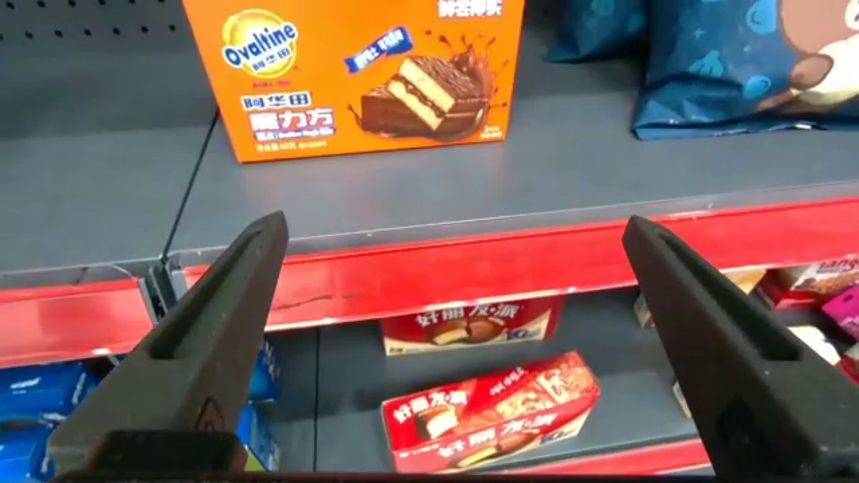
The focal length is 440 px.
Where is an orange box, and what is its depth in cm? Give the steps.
Pixel: (357, 74)
Edges: (210, 81), (514, 81)
Span in pixels = 514 - 210 = 304 px
Physical span ≈ 18.4 cm
Distance from the camera = focal length * physical span / span in pixels = 440 * 18.4 / 304 = 26.6 cm
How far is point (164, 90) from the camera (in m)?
0.36
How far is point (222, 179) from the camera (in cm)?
27.4
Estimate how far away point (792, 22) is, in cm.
26.0
